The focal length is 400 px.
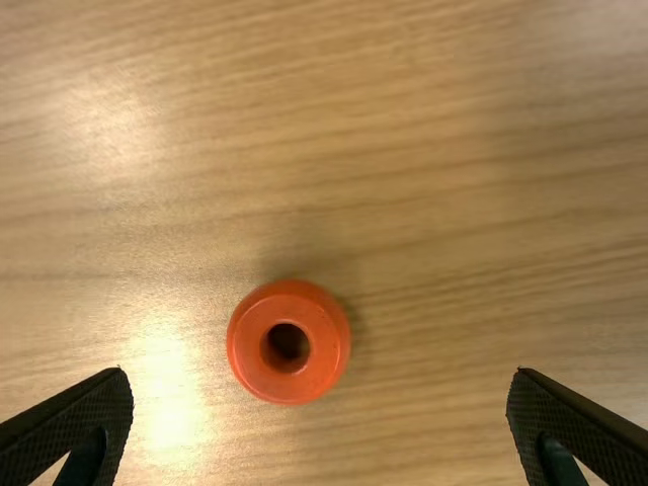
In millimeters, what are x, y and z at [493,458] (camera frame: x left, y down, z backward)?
(-68, 82, -150)

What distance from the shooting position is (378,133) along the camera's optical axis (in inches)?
5.88

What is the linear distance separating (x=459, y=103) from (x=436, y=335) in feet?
0.291

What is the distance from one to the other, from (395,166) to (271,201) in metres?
0.049

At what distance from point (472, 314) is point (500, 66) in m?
0.095

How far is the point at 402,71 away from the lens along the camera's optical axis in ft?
0.488

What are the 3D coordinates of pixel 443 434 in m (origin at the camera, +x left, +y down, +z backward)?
(-0.049, 0.074, -0.151)

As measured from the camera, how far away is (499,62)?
0.147 meters

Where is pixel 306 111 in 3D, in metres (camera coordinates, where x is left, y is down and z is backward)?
(0.004, -0.051, -0.150)

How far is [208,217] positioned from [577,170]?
0.465 ft

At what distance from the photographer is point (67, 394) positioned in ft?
0.249

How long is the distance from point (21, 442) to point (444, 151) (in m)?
0.145

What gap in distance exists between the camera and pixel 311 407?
15.3 centimetres

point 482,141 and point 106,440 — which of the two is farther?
point 482,141

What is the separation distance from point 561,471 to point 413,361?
74 millimetres

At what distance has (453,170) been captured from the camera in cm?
14.9

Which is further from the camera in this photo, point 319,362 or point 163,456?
point 163,456

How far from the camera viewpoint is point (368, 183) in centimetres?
15.0

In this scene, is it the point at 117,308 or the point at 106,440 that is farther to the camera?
the point at 117,308

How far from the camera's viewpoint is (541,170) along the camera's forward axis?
0.484 ft

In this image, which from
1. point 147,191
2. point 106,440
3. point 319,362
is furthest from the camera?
point 147,191

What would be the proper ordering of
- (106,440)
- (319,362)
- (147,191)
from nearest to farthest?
(106,440)
(319,362)
(147,191)

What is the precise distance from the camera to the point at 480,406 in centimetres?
15.0
